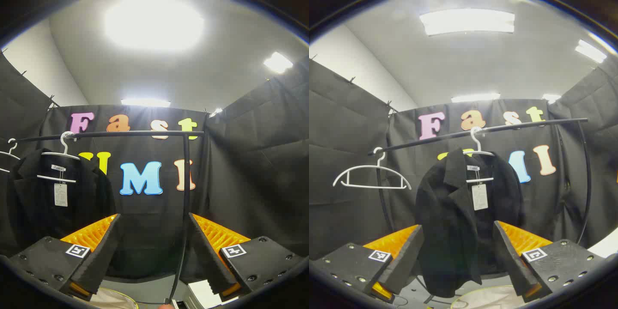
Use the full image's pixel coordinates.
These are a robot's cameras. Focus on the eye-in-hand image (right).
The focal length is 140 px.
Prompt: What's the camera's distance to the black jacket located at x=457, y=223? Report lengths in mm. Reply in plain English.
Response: In camera coordinates, the black jacket located at x=457, y=223 has a depth of 296 millimetres.

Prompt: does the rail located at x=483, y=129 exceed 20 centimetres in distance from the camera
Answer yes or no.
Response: yes

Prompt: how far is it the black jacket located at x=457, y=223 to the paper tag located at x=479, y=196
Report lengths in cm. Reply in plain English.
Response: From the black jacket located at x=457, y=223 to the paper tag located at x=479, y=196 it is 18.1 centimetres.

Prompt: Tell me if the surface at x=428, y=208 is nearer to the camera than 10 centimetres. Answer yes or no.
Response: no

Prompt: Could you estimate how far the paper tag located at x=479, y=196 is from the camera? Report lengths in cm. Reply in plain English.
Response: In this image, the depth of the paper tag located at x=479, y=196 is roughly 46.1 centimetres.

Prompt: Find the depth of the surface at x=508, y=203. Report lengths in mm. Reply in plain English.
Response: Looking through the camera, the surface at x=508, y=203 is about 423 millimetres away.

